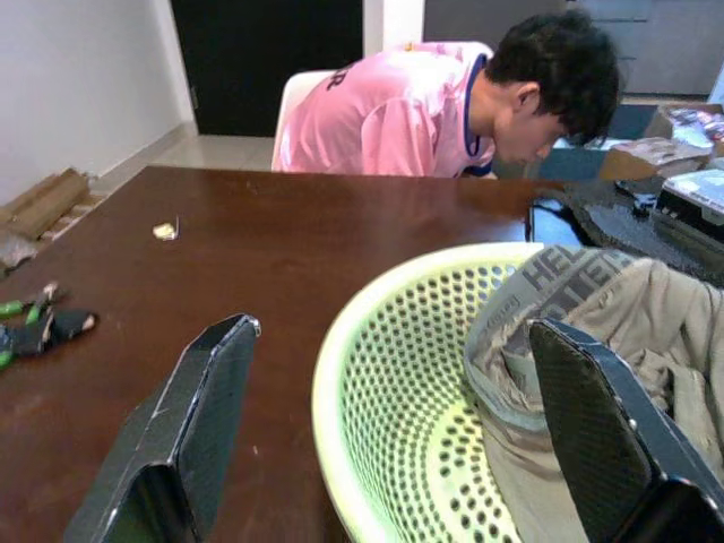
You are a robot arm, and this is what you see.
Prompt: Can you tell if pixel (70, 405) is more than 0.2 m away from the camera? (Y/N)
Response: Y

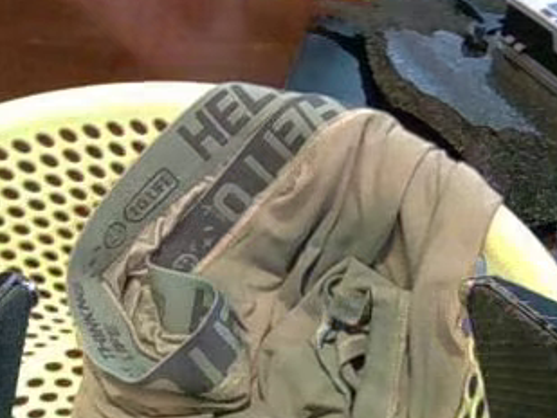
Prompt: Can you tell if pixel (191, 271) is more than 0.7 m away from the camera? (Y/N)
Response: N

